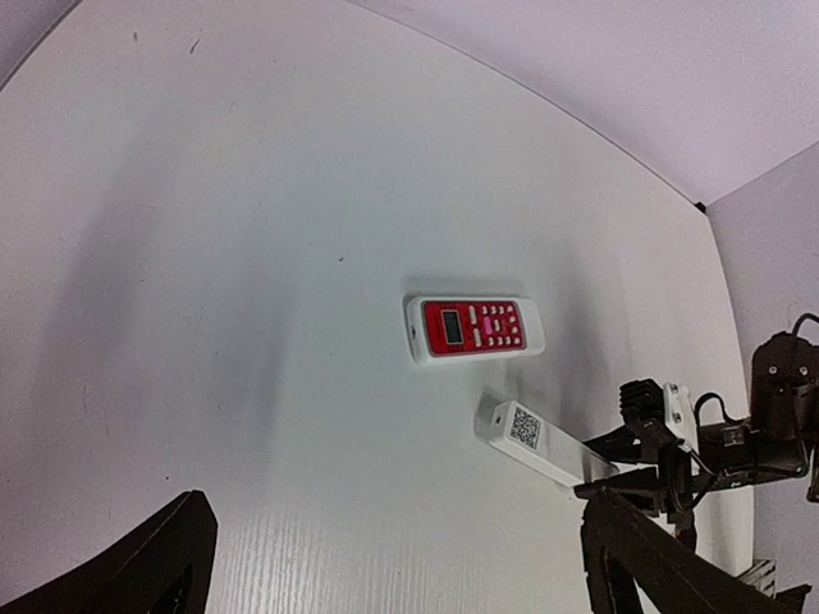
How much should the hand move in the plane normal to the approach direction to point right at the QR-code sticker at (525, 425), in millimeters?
right 102 / down 145

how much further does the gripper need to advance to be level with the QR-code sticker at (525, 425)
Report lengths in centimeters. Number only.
20

